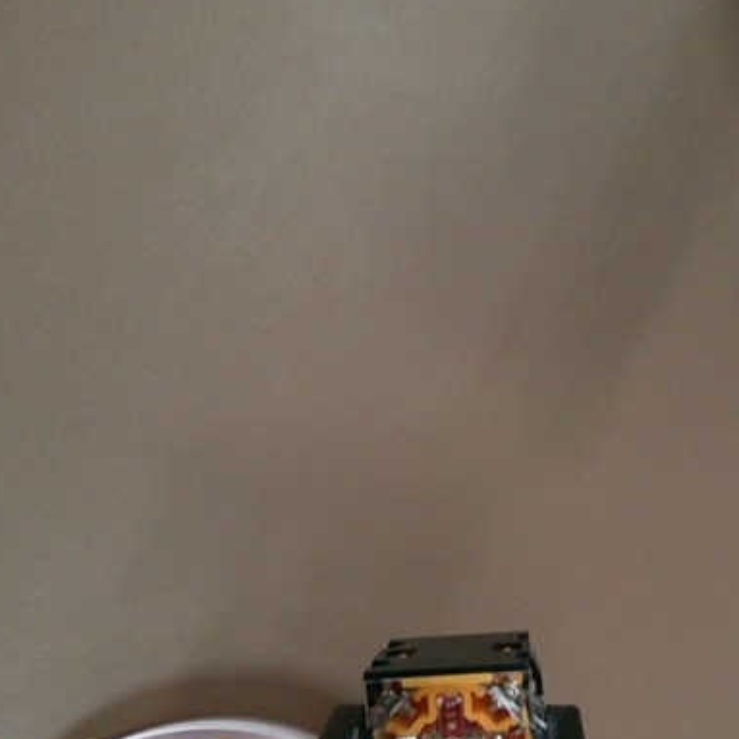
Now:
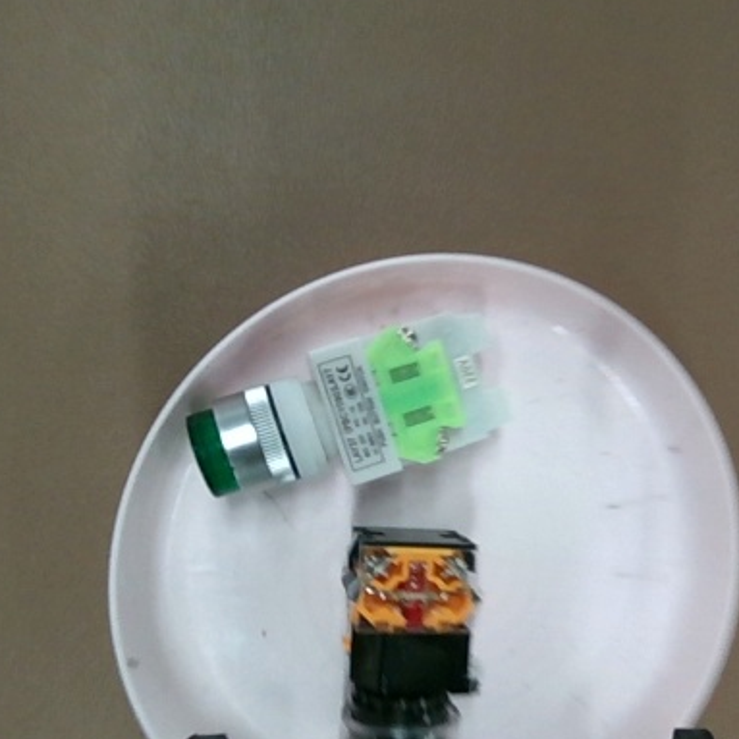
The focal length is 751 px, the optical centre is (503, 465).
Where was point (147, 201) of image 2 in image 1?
[99, 624]
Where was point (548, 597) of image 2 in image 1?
out of view
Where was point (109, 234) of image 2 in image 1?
[64, 637]
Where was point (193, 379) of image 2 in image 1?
out of view
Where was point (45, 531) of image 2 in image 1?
out of view
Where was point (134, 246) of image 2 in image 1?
[78, 648]
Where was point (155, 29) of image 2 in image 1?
[150, 524]
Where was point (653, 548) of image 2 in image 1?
out of view
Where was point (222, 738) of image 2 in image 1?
on the gripper
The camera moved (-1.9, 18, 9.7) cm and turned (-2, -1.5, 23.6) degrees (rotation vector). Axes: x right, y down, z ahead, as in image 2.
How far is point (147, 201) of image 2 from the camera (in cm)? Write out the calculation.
Match in image 1: (99, 624)
Lens distortion: small
With the camera's turn undone = (99, 624) rotated by (2, 1.5, -23.6) degrees = (217, 737)
Parallax in y = 737 - 201 = 536 px
Pixels from centre = 737 - 465 = 272 px
Depth = (focal length * move down - pixels from centre * move ahead) / parallax = (751 * 18 - 272 * 9.7) / 536 = (13518 - 2638.4) / 536 = 10879.6 / 536 = 20.3 cm
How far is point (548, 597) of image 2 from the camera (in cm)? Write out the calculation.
Match in image 1: out of view, so can't triangulate
Estimated depth: about 24.2 cm
